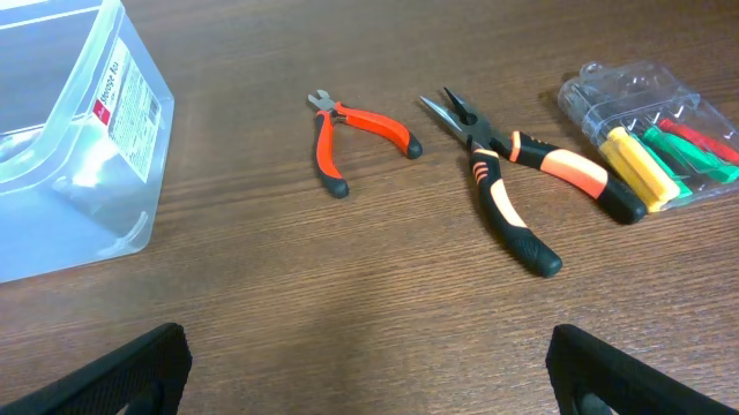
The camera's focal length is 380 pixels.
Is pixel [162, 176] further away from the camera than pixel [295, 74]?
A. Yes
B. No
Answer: B.
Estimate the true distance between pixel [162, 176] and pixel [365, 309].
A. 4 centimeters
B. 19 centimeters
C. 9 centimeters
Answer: B.
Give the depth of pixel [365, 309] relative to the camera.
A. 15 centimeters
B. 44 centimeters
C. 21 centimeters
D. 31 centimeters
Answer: C.
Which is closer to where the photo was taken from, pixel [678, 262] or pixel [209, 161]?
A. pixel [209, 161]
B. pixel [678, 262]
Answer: B.
